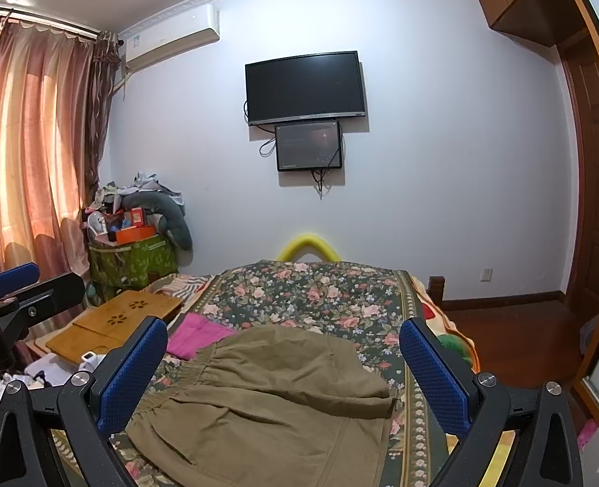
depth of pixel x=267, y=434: 0.29 m.
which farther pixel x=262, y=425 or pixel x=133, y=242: Pixel x=133, y=242.
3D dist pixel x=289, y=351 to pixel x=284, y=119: 1.42 m.
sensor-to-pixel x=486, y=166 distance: 1.45 m.
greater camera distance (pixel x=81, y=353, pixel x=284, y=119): Pixel x=284, y=119.
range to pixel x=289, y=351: 0.51 m.
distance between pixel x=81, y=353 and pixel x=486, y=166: 2.21 m.
